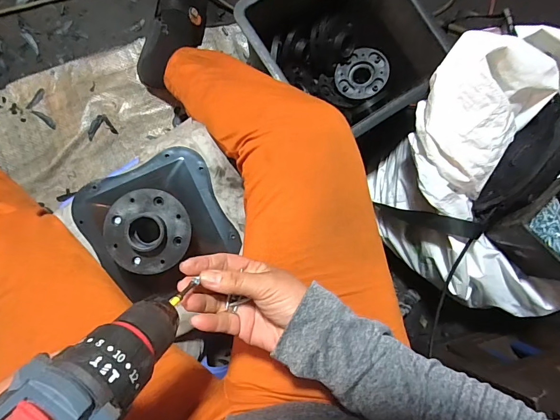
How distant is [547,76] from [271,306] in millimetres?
489

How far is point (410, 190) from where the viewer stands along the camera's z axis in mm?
614

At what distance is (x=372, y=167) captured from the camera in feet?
2.299

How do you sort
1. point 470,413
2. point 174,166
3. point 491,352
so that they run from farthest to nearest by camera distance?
1. point 491,352
2. point 174,166
3. point 470,413

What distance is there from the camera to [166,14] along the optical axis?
640 millimetres

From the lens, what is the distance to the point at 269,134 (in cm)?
40.1

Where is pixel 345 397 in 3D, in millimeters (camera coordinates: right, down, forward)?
(56, 159, 301)

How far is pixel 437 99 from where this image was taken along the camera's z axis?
0.493m

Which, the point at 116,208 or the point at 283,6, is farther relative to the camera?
the point at 283,6

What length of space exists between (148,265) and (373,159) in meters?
0.478

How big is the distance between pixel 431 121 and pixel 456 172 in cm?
8.4

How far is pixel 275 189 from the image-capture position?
38.6 cm

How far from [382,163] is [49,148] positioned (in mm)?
654

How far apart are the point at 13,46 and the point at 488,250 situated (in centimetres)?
95.1

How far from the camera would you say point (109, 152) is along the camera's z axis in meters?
0.699

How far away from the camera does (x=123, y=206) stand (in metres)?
0.391

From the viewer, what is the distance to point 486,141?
0.496 meters

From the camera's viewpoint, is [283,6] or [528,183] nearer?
[528,183]

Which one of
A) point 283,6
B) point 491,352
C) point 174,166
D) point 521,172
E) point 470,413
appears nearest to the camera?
point 470,413

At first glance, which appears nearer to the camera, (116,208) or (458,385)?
(458,385)

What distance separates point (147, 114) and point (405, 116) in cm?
50.0

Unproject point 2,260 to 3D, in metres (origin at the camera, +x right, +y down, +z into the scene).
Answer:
(-0.293, 0.053, 0.357)

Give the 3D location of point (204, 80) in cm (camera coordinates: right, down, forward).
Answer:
(-11.4, -19.4, 52.4)
